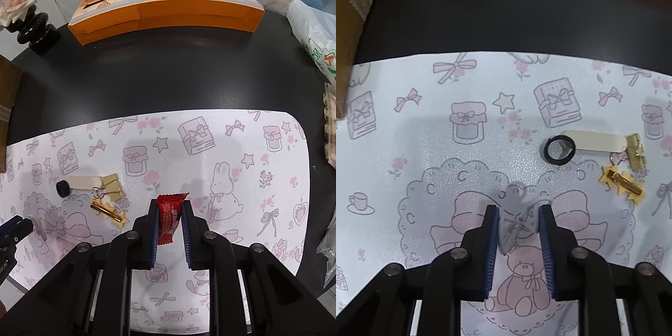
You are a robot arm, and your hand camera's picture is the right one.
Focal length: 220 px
(1) How far from the patterned mat @ (388, 146) is the spot at pixel (386, 6)? Tell me briefly.
Solution: Roughly 16.3 cm in a straight line.
(2) Give me the range from the camera to the cream tag @ (595, 141). Tell me briefly.
Solution: Approximately 17.4 cm.
(3) Distance of the patterned mat @ (388, 146) from the lens? Answer in a sentence.
Solution: That's 17.6 cm.
(4) Does the black table @ (477, 11) fall at a range of less than 8.5 cm from the camera?
Solution: No.
(5) Is the spot at pixel (624, 97) nearer than 30 cm to the camera or not?
Solution: Yes.
(6) depth of the spot at pixel (410, 19)
Answer in a sentence.
Solution: It's about 17.3 cm away.
